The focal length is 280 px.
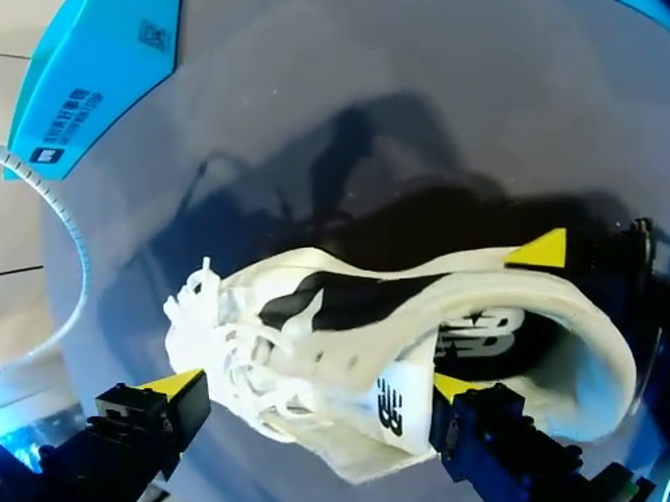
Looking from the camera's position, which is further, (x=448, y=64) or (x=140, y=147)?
(x=140, y=147)

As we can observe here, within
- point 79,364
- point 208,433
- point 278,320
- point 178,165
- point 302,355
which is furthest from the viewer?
point 79,364

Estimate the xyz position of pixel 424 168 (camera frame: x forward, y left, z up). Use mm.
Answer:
(175, -59, 55)

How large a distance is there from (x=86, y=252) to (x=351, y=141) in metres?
0.41

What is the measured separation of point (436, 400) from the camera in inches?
3.40

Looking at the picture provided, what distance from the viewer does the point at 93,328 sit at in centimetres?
32.6

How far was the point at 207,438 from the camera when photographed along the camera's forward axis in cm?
26.0

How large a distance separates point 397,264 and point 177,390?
149 mm

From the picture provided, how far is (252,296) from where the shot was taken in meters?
0.15

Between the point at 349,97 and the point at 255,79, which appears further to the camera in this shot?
the point at 255,79

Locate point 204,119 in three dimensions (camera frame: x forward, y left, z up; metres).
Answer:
(0.222, 0.117, 0.123)

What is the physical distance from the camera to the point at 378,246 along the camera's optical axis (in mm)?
188

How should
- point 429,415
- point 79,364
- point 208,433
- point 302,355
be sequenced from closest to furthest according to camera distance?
point 429,415
point 302,355
point 208,433
point 79,364

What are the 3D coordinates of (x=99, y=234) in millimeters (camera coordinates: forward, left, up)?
(291, 321, 27)

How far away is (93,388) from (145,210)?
448 millimetres

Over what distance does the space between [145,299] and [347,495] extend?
1.020ft

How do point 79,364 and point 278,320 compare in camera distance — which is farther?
point 79,364

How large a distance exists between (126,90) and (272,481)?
484 millimetres

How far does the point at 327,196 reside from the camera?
195mm

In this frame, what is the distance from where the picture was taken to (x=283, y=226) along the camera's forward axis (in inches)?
8.15

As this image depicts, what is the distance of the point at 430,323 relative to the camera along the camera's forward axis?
0.09 m

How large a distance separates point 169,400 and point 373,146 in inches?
7.15

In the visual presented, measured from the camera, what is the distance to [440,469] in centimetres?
18.3
